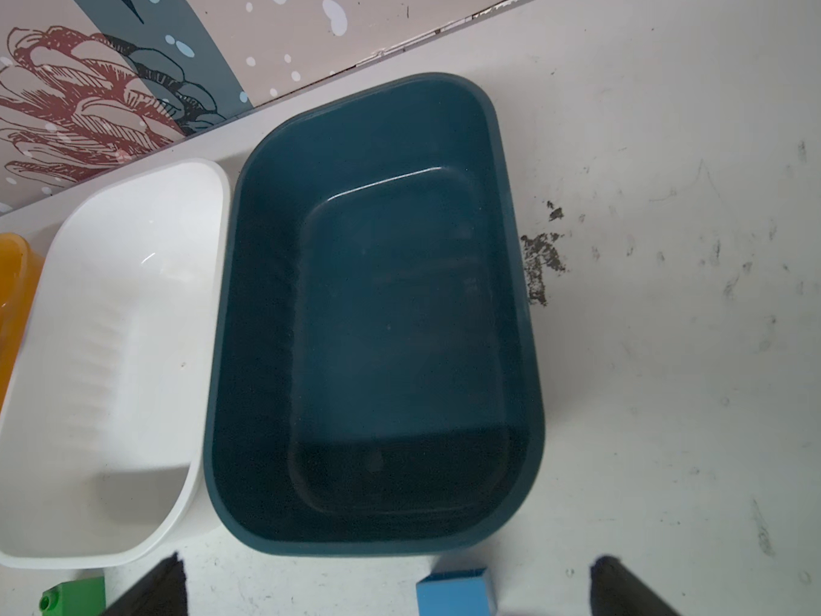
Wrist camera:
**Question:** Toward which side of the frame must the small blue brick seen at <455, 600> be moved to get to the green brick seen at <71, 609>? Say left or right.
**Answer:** left

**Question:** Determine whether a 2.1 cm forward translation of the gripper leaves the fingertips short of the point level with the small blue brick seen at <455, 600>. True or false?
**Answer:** true

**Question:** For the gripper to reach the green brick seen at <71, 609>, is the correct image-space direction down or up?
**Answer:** down

